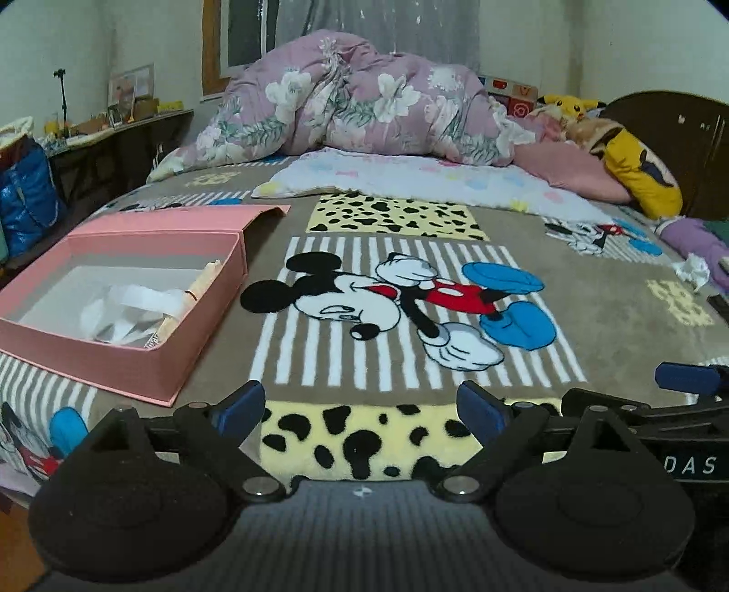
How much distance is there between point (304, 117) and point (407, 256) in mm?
817

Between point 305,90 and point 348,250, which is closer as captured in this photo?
point 348,250

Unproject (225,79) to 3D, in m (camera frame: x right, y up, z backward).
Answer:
(-0.814, 1.342, -1.597)

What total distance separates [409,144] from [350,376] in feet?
3.200

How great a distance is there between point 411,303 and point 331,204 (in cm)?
34.5

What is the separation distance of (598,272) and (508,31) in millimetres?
1870

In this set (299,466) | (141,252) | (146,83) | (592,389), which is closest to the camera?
(299,466)

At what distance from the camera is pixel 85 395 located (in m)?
0.252

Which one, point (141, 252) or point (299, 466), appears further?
point (141, 252)

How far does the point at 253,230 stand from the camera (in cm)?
55.1

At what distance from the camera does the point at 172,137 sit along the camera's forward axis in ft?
5.531

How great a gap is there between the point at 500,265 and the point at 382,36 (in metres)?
1.713

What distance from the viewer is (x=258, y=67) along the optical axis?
3.273ft

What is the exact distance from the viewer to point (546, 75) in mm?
1533

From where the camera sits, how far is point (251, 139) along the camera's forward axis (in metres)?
0.987

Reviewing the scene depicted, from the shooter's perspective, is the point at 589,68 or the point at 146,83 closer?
the point at 589,68

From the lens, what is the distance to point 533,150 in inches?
45.56

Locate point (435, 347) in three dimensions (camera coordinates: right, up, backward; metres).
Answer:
(0.075, -0.044, -0.340)

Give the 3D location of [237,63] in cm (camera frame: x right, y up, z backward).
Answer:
(-74.1, 143.0, -156.3)

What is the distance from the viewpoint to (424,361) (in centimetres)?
32.5

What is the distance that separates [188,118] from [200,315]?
2014mm

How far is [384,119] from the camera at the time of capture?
1007mm

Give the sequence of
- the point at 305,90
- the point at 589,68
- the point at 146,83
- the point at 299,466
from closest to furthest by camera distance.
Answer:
the point at 299,466 < the point at 305,90 < the point at 589,68 < the point at 146,83
